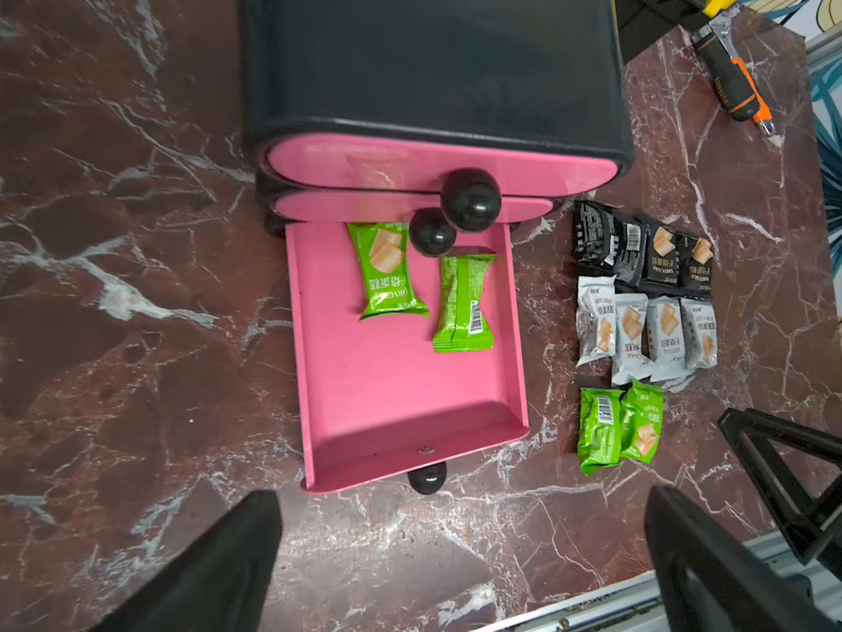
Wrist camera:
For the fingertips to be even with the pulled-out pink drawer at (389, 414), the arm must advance 170 mm.
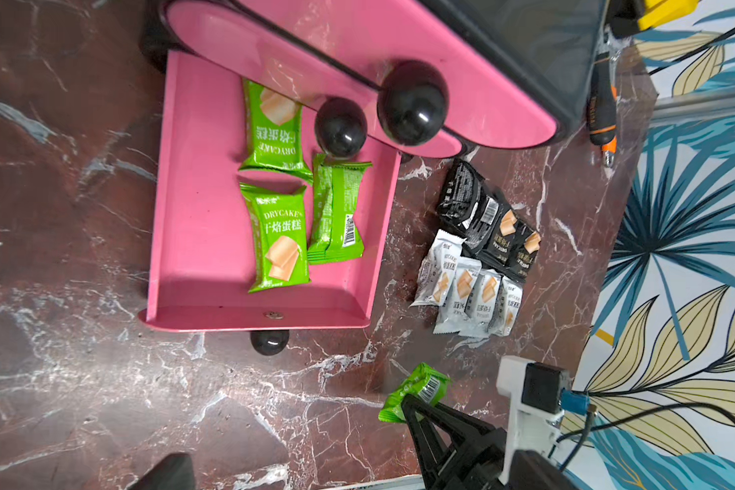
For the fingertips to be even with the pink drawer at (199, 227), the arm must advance 165 mm.
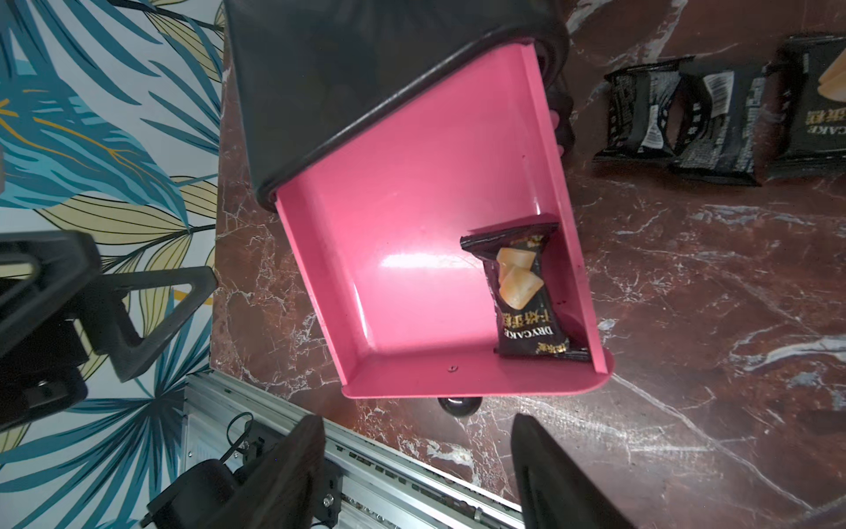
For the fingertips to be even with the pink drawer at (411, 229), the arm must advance 127 mm.
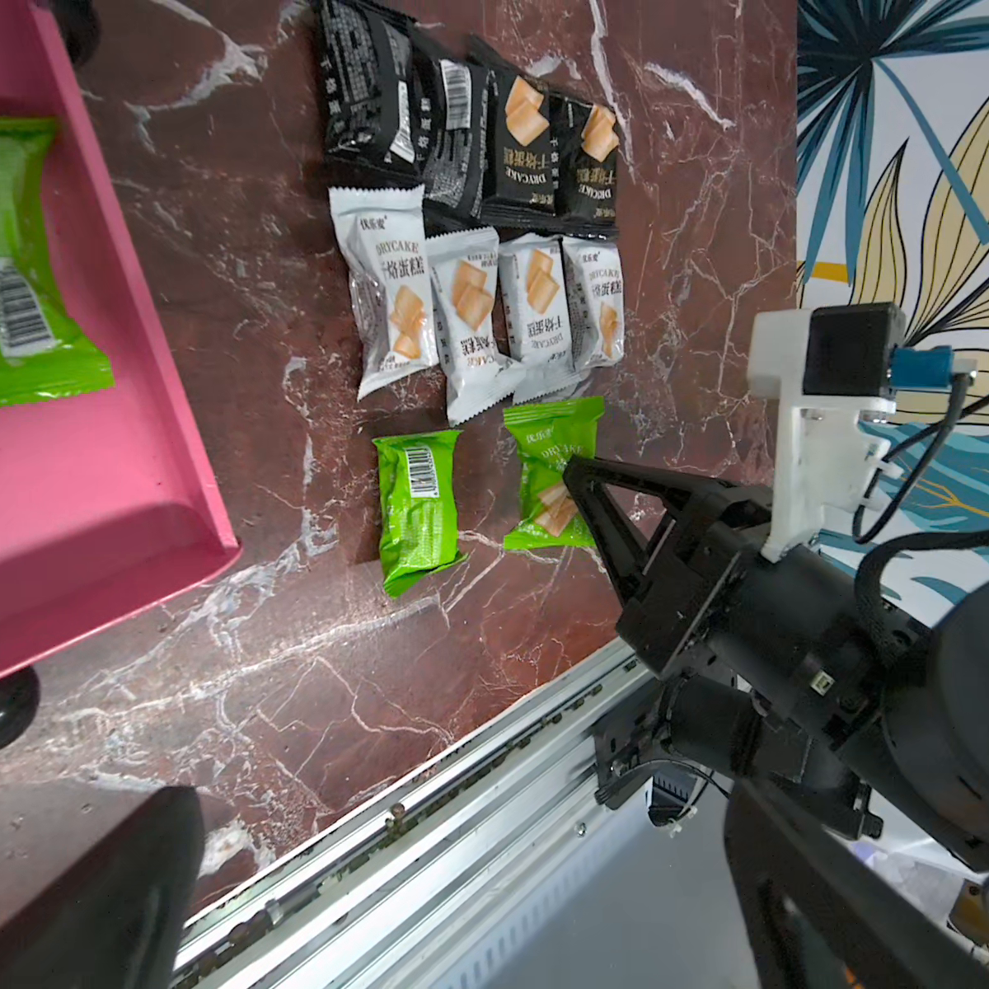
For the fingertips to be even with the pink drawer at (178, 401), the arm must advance 121 mm.
